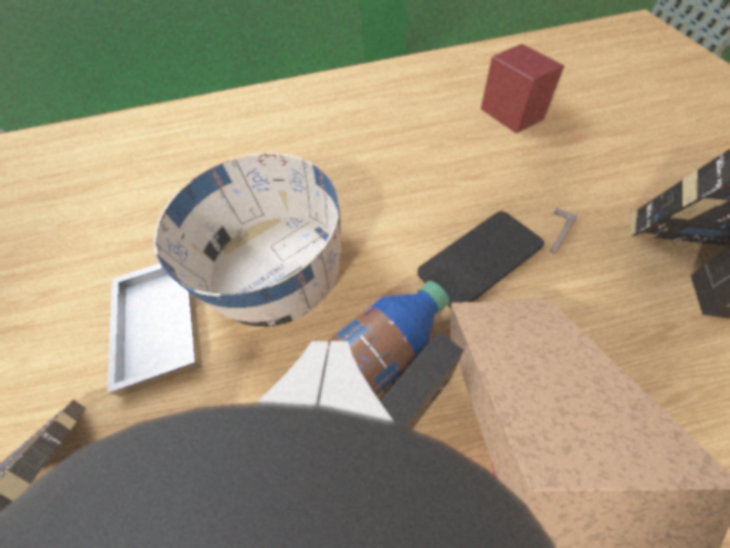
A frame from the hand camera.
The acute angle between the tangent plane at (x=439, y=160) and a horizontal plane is 0 degrees.
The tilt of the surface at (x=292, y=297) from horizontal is 83 degrees.
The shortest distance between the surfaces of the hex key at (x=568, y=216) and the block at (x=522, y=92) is 15cm.
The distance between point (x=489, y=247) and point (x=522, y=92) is 23cm.
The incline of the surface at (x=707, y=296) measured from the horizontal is 90 degrees.
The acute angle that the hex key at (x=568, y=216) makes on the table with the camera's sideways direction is 53 degrees.
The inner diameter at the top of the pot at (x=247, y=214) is 18cm.
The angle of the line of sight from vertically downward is 33 degrees.
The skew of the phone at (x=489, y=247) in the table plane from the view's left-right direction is 37 degrees.
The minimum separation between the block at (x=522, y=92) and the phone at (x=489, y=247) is 16cm.
